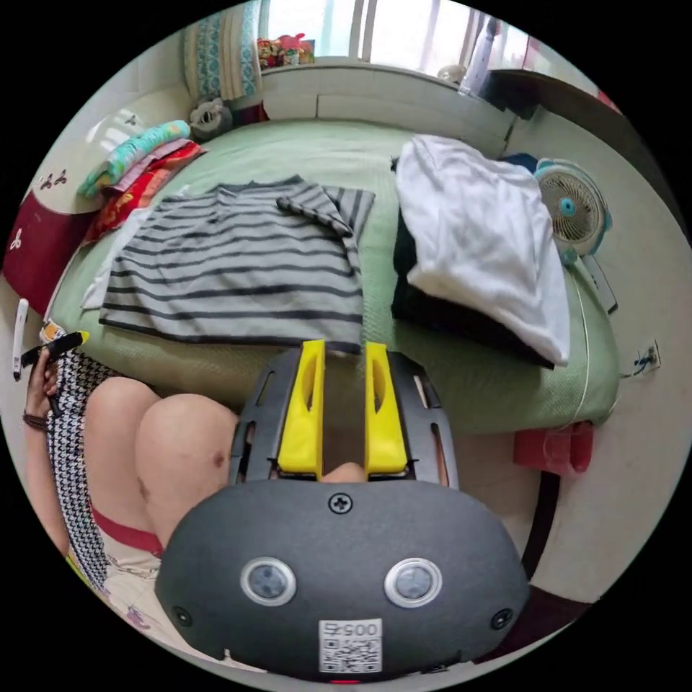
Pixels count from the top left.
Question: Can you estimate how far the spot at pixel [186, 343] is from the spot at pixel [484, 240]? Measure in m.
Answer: 0.388 m.

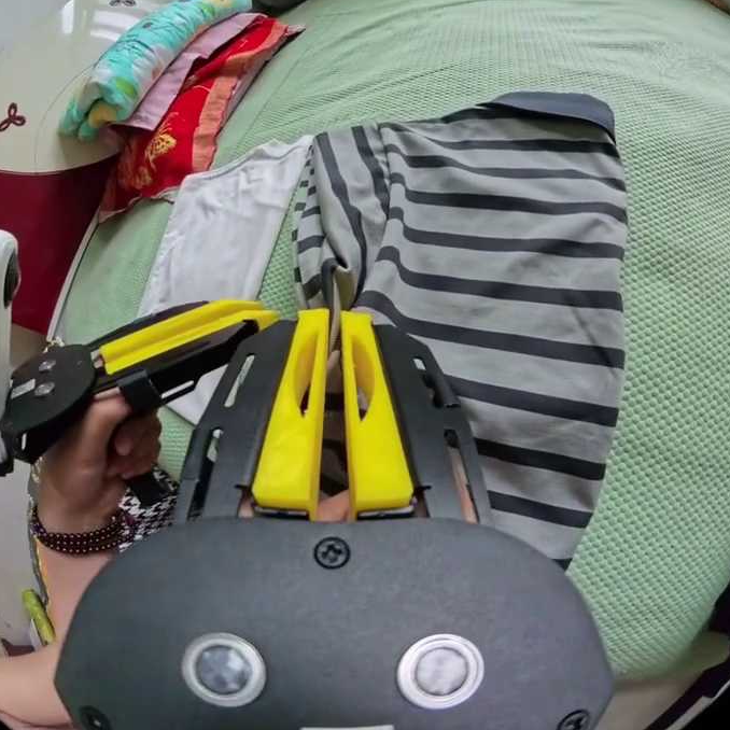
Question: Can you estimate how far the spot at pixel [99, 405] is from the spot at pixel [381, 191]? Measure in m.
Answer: 0.260 m.

